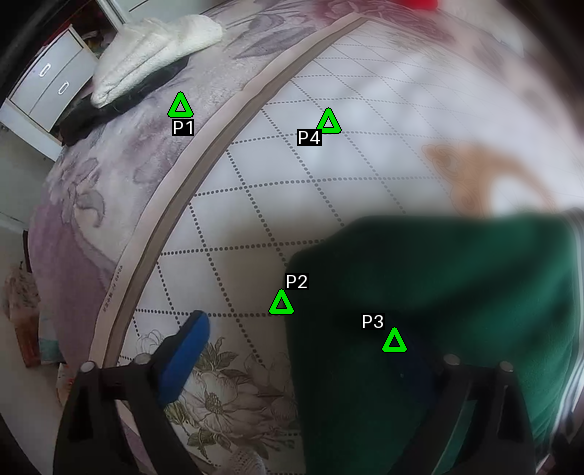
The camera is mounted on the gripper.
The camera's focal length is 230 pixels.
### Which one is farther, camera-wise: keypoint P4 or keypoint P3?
keypoint P4

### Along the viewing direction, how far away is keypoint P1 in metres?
~0.244 m

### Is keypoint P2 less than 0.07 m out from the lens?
no

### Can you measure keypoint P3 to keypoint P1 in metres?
~0.359 m

